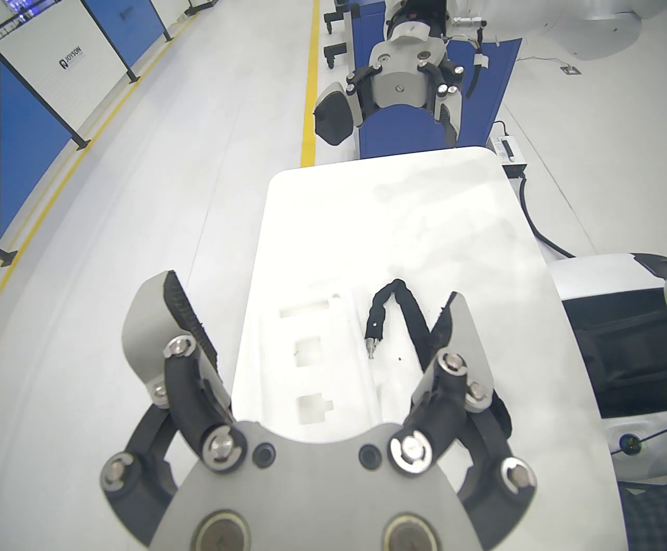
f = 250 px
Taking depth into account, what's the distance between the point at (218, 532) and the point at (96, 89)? 14.1 ft
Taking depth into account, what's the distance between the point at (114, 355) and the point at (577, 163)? 8.9 ft
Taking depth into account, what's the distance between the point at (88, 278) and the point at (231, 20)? 14.6 ft
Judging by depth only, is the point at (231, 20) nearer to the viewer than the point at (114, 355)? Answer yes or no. no
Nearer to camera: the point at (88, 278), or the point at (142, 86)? the point at (88, 278)
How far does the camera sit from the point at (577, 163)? 4.4 ft
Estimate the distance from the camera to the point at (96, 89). 8.3 ft
